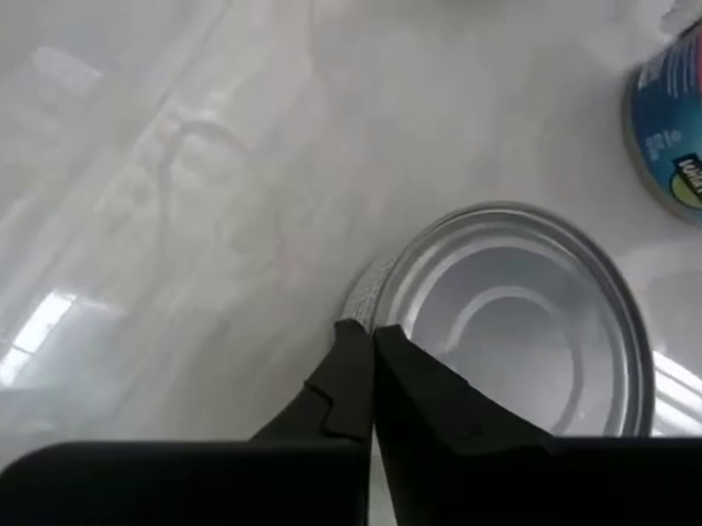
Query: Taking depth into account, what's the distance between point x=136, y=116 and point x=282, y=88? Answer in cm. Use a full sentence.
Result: The 3D distance between point x=136, y=116 and point x=282, y=88 comes to 3.7 centimeters.
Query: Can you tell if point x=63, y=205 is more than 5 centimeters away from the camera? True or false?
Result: true
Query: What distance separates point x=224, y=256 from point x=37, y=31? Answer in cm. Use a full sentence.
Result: The direct distance between point x=224, y=256 and point x=37, y=31 works out to 6.7 centimeters.
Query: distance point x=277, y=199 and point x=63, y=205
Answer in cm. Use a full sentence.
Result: Point x=277, y=199 and point x=63, y=205 are 4.9 centimeters apart.
